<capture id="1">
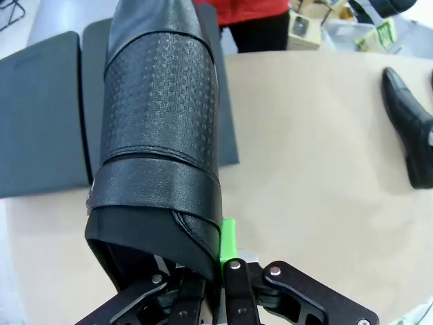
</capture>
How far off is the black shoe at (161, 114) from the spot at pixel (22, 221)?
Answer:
0.457 metres
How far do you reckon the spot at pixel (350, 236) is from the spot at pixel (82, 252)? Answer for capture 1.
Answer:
0.473 metres
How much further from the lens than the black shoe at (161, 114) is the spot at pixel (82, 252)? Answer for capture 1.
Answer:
0.257 metres
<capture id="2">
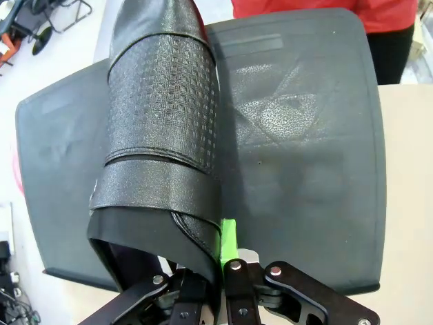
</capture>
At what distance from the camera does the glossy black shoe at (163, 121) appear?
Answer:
0.117 metres
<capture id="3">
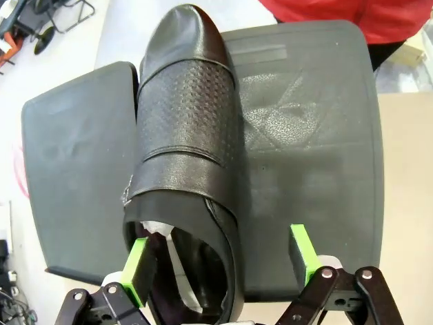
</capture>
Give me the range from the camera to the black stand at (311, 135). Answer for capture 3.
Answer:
0.190 metres
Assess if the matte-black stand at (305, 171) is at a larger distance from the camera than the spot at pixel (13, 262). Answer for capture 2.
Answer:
Nope
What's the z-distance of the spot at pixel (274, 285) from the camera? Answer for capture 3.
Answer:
0.212 metres
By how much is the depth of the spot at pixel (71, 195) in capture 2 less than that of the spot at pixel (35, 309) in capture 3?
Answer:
1.234 metres
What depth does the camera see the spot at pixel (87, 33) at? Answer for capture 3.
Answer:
1.767 metres
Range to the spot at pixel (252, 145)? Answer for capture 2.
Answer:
0.194 metres
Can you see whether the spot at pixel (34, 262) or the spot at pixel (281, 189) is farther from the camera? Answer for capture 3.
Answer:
The spot at pixel (34, 262)
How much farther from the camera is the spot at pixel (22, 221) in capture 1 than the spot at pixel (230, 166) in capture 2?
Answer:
0.171 metres
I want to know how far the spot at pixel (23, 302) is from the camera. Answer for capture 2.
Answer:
1.557 metres
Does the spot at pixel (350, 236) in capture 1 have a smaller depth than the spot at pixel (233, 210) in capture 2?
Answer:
Nope
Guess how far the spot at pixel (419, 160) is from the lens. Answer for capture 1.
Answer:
0.369 metres
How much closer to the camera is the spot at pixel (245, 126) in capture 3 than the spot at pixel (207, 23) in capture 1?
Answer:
0.129 metres
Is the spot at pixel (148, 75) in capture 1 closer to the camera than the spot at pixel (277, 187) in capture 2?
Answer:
Yep
